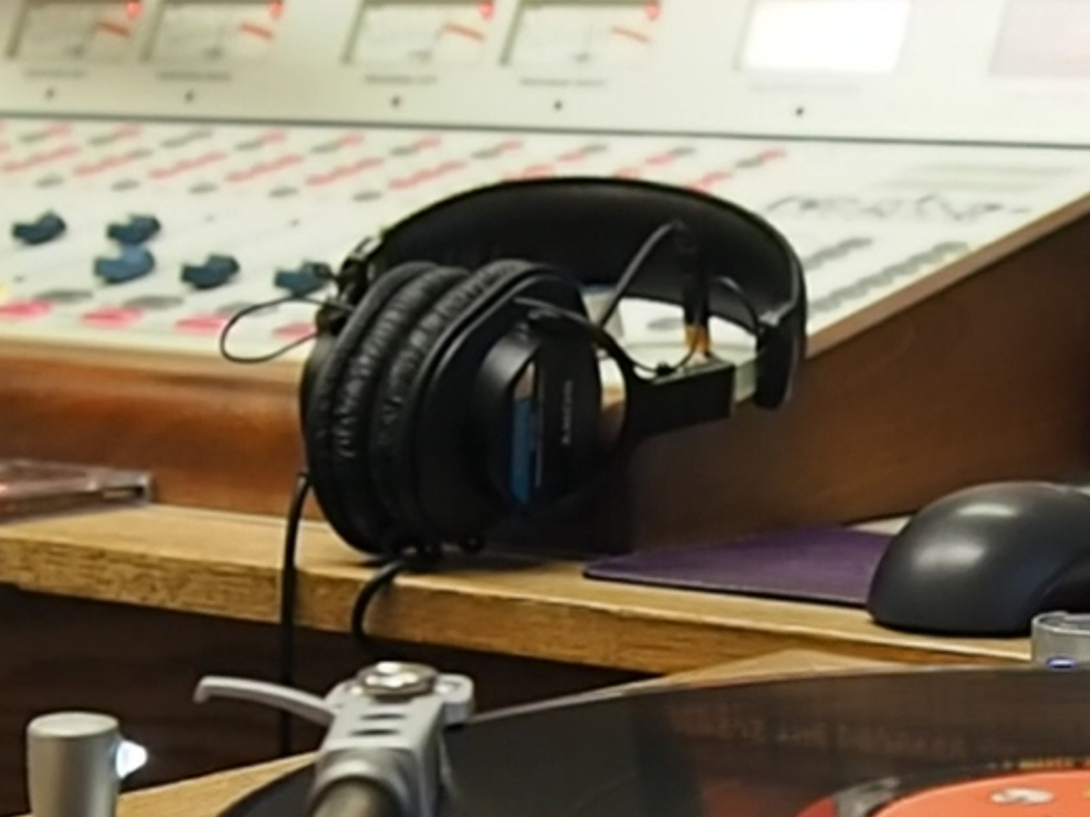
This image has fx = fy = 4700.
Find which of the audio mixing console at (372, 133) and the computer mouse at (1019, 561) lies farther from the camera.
The audio mixing console, by depth.
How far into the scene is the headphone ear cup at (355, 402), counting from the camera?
Around 1.43 m.
